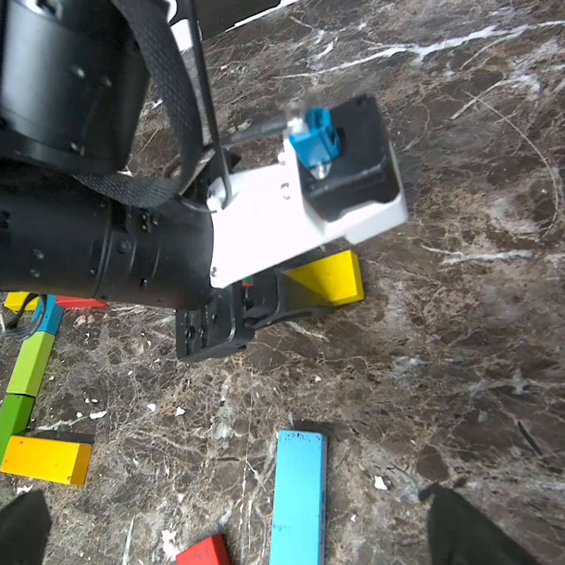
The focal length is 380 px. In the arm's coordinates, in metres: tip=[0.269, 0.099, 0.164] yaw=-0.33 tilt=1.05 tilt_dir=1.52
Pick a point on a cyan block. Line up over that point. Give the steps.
Cyan block: at (297, 523)
Spot straight below the gripper: (348, 521)
Error right in the picture ~ -0.026 m
Error up in the picture ~ -0.001 m
Picture right, in the arm's axes = (cos(yaw), sin(yaw)) = (cos(-0.33), sin(-0.33)) = (0.946, -0.324)
Picture up, in the arm's axes = (-sin(yaw), cos(yaw)) = (0.324, 0.946)
Move = error right * picture right + error up * picture up = -0.026 * (0.946, -0.324) + (-0.001) * (0.324, 0.946) = (-0.025, 0.007) m
Target = tip + move = (0.269, 0.099) + (-0.025, 0.007) = (0.244, 0.106) m
Length of the move = sqrt((-0.025)**2 + 0.007**2) = 0.026 m
Lined up to begin with (within 0.02 m)? 0.026 >= 0.02, so no
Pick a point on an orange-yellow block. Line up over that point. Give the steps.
Orange-yellow block: at (44, 459)
Spot straight below the gripper: (348, 521)
Error right in the picture ~ -0.243 m
Error up in the picture ~ 0.042 m
Picture right, in the arm's axes = (cos(yaw), sin(yaw)) = (cos(-0.33), sin(-0.33)) = (0.946, -0.324)
Picture up, in the arm's axes = (-sin(yaw), cos(yaw)) = (0.324, 0.946)
Move = error right * picture right + error up * picture up = -0.243 * (0.946, -0.324) + 0.042 * (0.324, 0.946) = (-0.216, 0.118) m
Target = tip + move = (0.269, 0.099) + (-0.216, 0.118) = (0.053, 0.217) m
Length of the move = sqrt((-0.216)**2 + 0.118**2) = 0.246 m
Lined up to begin with (within 0.02 m)? 0.246 >= 0.02, so no
